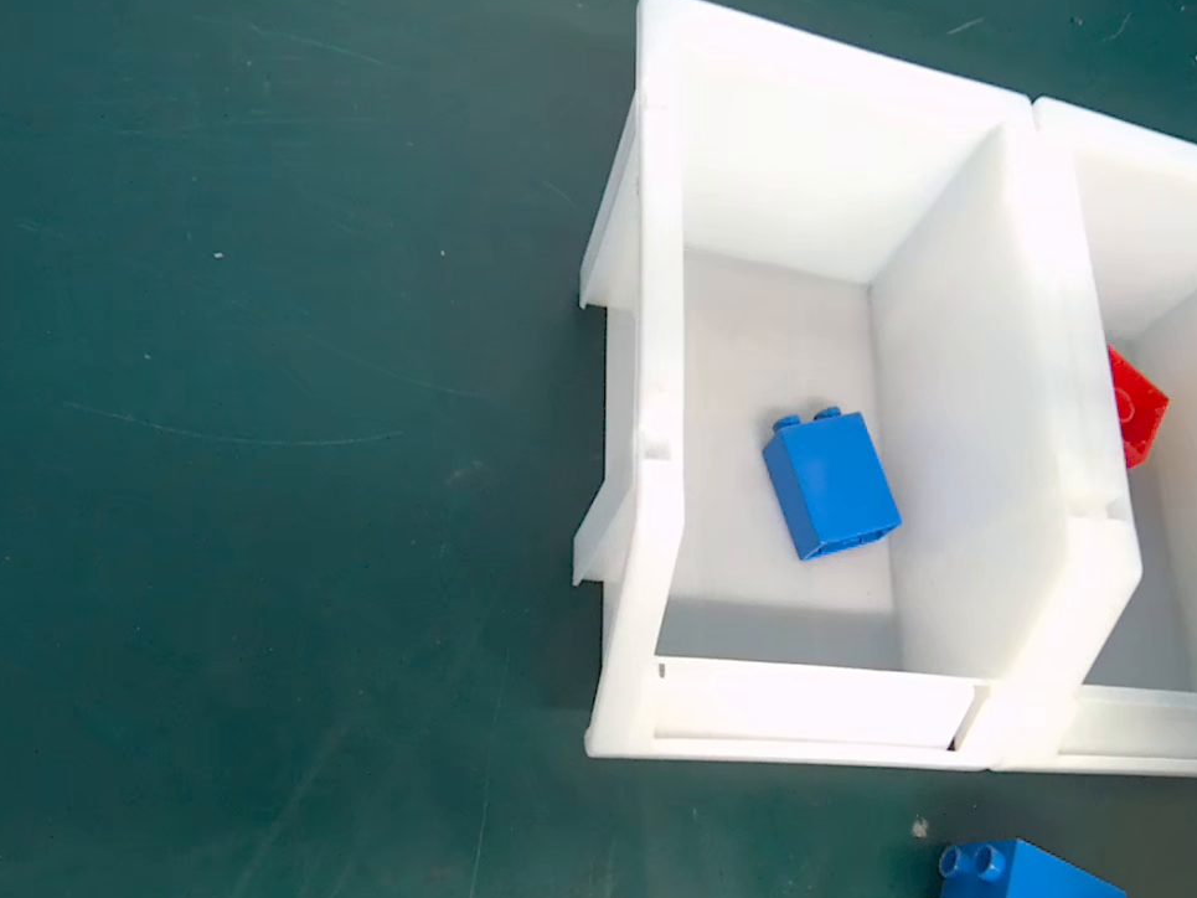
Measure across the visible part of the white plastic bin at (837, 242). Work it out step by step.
Physical size ~ 18.4 cm
Opposite edges: (851, 760), (870, 53)
Size in pixels = sqrt((870 - 851)**2 + (760 - 53)**2) = 707 px
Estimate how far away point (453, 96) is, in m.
0.283
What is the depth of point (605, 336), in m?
0.273
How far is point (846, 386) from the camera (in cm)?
29.4
